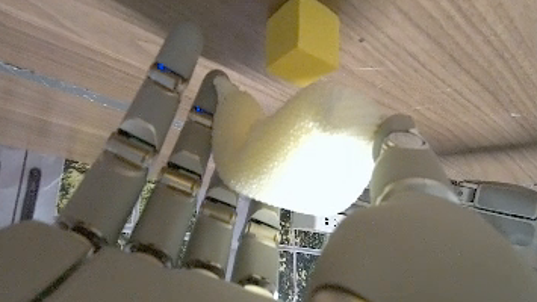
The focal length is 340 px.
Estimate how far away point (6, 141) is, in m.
0.420
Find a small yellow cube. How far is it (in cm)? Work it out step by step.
Pixel: (304, 33)
Endpoints: (266, 39), (339, 39)
Size in pixels = 339 − 266 = 73 px
Real size ≈ 3.3 cm
Distance = focal length × real size ÷ size in pixels = 340 × 3.3 ÷ 73 = 15.4 cm
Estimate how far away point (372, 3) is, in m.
0.149
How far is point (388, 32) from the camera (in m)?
0.167
